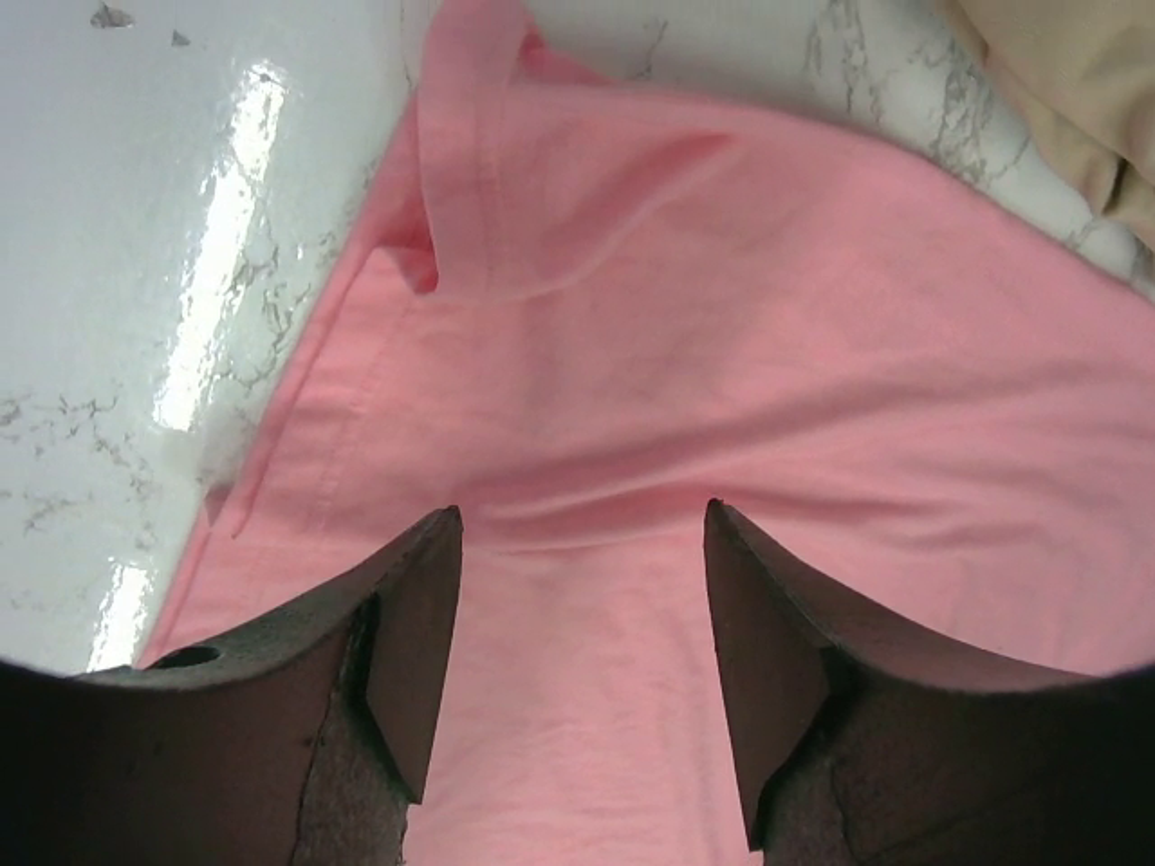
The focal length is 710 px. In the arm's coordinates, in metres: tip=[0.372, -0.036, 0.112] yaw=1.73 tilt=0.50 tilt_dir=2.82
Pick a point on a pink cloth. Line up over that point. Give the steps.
Pink cloth: pixel (616, 305)
Spot straight below the gripper: (510, 366)
Gap right in the picture ≈ 0.036 m
Gap up in the picture ≈ 0.018 m
Picture right, in the arm's axes = (cos(yaw), sin(yaw)) = (cos(1.73), sin(1.73)) = (-0.159, 0.987)
Picture up, in the arm's axes = (-sin(yaw), cos(yaw)) = (-0.987, -0.159)
Move = gap right · picture right + gap up · picture up = 0.036 · (-0.159, 0.987) + 0.018 · (-0.987, -0.159) = (-0.023, 0.033) m
Target = tip + move = (0.372, -0.036) + (-0.023, 0.033) = (0.349, -0.003) m
Length of the move = √((-0.023)² + 0.033²) = 0.040 m
Lined up to begin with (within 0.02 m)? 0.040 ≥ 0.02, so no
